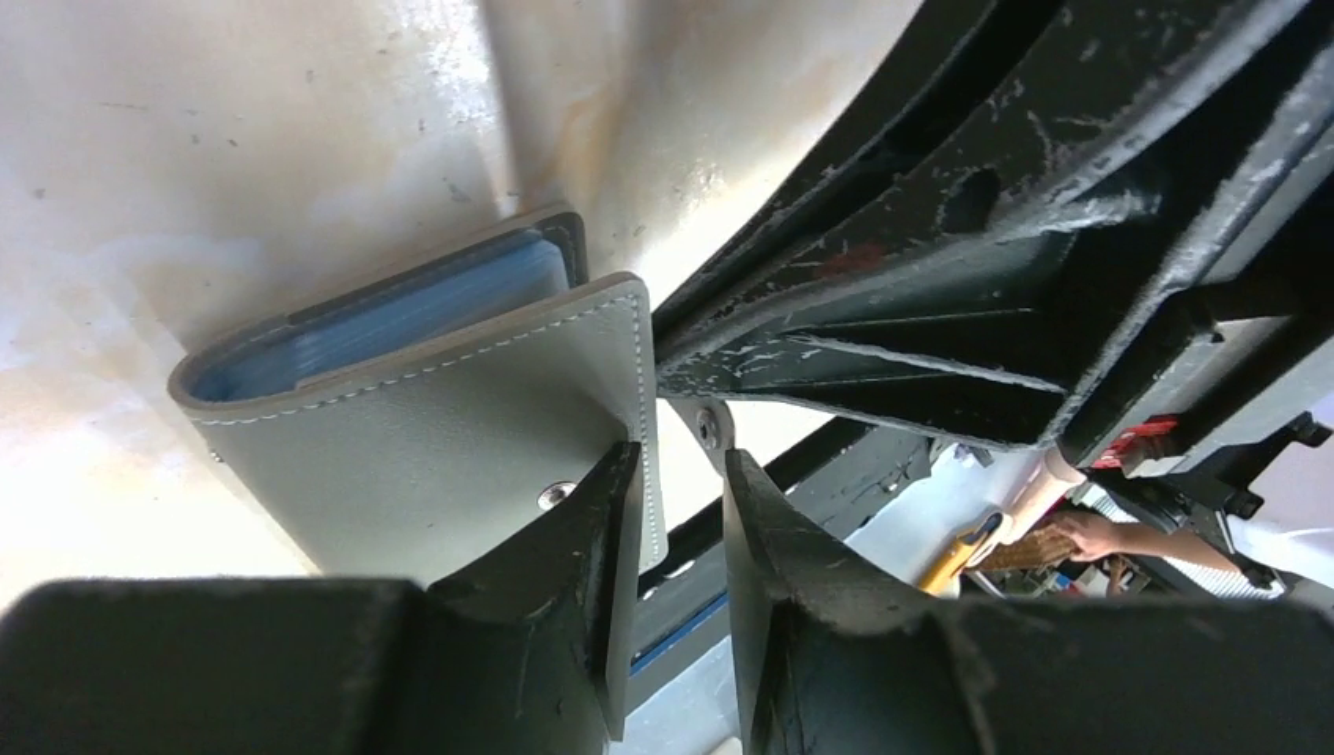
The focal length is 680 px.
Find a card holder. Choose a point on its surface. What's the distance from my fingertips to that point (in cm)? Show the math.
Where the fingertips would meet: pixel (678, 466), depth ≈ 14.9 cm
Card holder: pixel (405, 408), depth ≈ 11.4 cm
Forward = object depth − fingertip depth = 11.4 − 14.9 = -3.5 cm
Right of the fingertips ≈ -4.6 cm
Down from the fingertips ≈ -1.4 cm
Distance = √(forward² + right² + down²) = √((-3.5)² + (-4.6)² + (-1.4)²) = 5.9 cm
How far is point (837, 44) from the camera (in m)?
0.162
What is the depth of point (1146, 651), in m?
0.031
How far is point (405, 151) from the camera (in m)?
0.112
